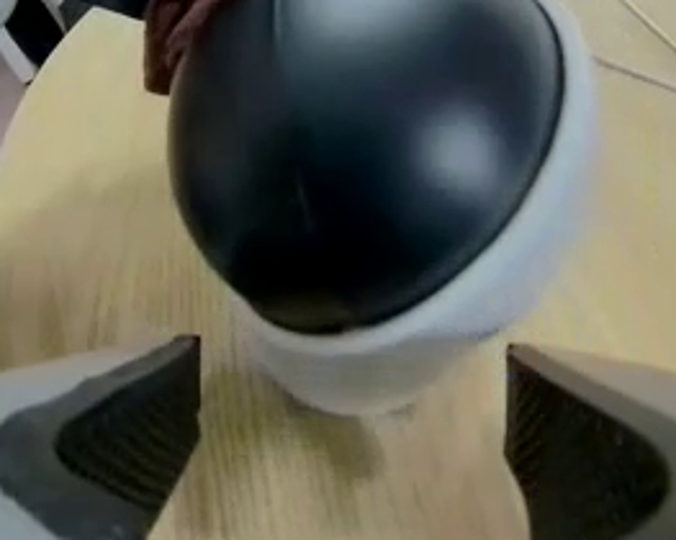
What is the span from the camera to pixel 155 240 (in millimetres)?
149

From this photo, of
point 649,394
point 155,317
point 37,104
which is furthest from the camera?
point 37,104

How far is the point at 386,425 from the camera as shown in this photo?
0.395 feet

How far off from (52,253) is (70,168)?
46 millimetres

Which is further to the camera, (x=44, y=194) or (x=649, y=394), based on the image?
(x=44, y=194)

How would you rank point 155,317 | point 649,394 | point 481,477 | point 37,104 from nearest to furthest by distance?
point 649,394 < point 481,477 < point 155,317 < point 37,104

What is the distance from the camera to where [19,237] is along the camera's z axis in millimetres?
153

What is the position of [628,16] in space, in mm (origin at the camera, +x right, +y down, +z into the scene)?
(204, -159, 190)

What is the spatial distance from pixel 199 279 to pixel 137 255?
0.096ft

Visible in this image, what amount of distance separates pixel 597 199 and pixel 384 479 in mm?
130

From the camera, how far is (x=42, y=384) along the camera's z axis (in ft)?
0.155

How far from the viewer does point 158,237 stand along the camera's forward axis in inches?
5.87

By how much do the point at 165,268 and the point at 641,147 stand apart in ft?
0.704

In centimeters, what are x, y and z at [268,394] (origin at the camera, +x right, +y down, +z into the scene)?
(-2.2, 4.0, 12.6)

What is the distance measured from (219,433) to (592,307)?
0.129 metres

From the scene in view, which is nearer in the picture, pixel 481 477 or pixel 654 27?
pixel 481 477

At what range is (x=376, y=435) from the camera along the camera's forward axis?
119mm

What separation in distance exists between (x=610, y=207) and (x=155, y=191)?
0.192 meters

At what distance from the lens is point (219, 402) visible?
12.6 centimetres

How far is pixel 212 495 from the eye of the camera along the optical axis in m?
0.115

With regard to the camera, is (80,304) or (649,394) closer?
(649,394)

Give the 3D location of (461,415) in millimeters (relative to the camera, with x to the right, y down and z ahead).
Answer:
(37, 46, 120)

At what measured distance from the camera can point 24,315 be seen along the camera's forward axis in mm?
141
